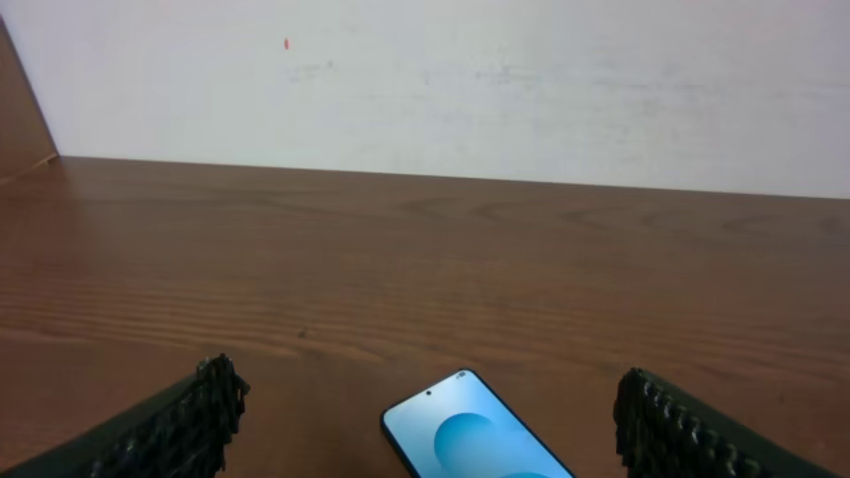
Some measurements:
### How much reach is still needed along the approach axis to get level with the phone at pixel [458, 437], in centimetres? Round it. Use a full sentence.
The approach depth from the fingertips to the phone at pixel [458, 437] is about 11 cm.

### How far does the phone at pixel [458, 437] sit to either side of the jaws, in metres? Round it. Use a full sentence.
The arm's lateral step to align the jaws with the phone at pixel [458, 437] is 0.02 m to the right.

